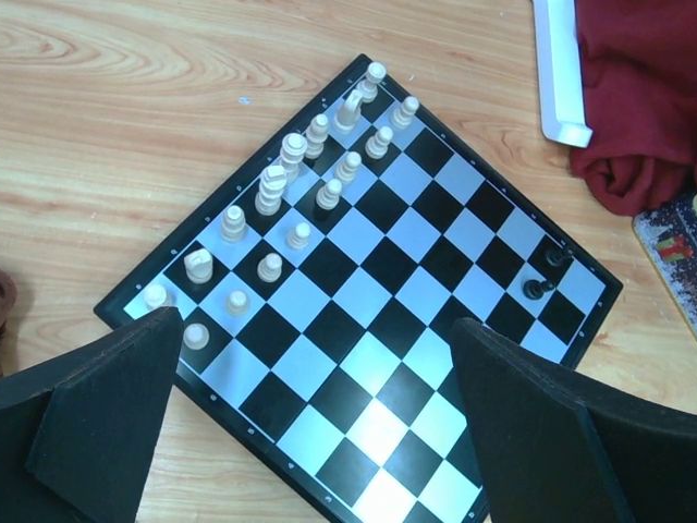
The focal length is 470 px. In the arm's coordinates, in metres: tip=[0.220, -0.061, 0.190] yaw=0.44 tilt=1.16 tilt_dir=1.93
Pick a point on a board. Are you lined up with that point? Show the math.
Board: at (319, 375)
Going straight down, the gripper lands at: (266, 362)
Error right in the picture: about 0.035 m
Error up in the picture: about -0.007 m
Picture right, in the arm's axes = (cos(yaw), sin(yaw)) = (cos(0.44), sin(0.44)) = (0.905, 0.426)
Picture up, in the arm's axes = (-sin(yaw), cos(yaw)) = (-0.426, 0.905)
Move = error right * picture right + error up * picture up = 0.035 * (0.905, 0.426) + (-0.007) * (-0.426, 0.905) = (0.035, 0.009) m
Goal = tip + move = (0.220, -0.061) + (0.035, 0.009) = (0.255, -0.052) m
Distance to move = sqrt(0.035^2 + 0.009^2) = 0.036 m
Lined up (within 0.02 m)? 0.036 >= 0.02, so no
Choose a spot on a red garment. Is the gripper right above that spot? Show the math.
Red garment: at (675, 53)
Going straight down, the gripper lands at: (266, 362)
Error right in the picture: about 0.286 m
Error up in the picture: about 0.230 m
Picture right, in the arm's axes = (cos(yaw), sin(yaw)) = (cos(0.44), sin(0.44)) = (0.905, 0.426)
Picture up, in the arm's axes = (-sin(yaw), cos(yaw)) = (-0.426, 0.905)
Move = error right * picture right + error up * picture up = 0.286 * (0.905, 0.426) + 0.230 * (-0.426, 0.905) = (0.161, 0.330) m
Goal = tip + move = (0.220, -0.061) + (0.161, 0.330) = (0.381, 0.269) m
Distance to move = sqrt(0.161^2 + 0.330^2) = 0.367 m
Lined up (within 0.02 m)? 0.367 >= 0.02, so no
